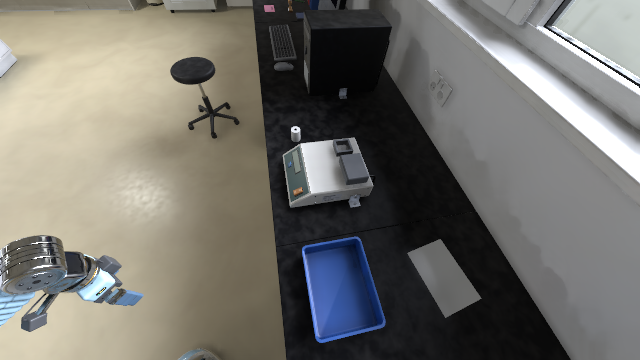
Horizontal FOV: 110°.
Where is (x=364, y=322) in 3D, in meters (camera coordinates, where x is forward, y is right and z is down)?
(0.640, 0.126, 0.403)

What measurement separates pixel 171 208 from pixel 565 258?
2.094m

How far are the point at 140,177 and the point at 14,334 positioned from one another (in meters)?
1.080

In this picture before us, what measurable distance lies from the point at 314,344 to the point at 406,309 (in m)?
0.282

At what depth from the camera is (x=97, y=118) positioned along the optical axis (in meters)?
2.185

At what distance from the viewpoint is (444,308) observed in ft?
2.209

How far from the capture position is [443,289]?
2.305 ft

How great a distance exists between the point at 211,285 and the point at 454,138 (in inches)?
62.24

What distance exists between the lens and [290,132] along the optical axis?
1043 mm

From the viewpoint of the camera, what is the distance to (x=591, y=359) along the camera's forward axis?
0.579 meters

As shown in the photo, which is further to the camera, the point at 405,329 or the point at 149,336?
the point at 149,336

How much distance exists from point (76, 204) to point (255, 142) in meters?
1.393

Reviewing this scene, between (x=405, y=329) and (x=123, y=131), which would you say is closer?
(x=405, y=329)

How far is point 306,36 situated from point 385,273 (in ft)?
3.399

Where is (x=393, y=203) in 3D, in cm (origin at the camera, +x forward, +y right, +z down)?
(86.4, 28.0, 9.0)

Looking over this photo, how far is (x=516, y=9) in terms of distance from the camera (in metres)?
0.697

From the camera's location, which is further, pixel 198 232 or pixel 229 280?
pixel 198 232

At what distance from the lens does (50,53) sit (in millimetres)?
2740

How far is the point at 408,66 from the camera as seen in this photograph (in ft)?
3.835

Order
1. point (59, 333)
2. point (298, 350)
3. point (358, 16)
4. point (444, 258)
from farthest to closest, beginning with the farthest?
point (59, 333), point (358, 16), point (444, 258), point (298, 350)

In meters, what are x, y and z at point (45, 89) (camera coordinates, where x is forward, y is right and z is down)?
(2.375, -2.880, -0.950)

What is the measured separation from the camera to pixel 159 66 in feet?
8.908

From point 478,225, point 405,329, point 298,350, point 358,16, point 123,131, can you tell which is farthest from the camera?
point 123,131
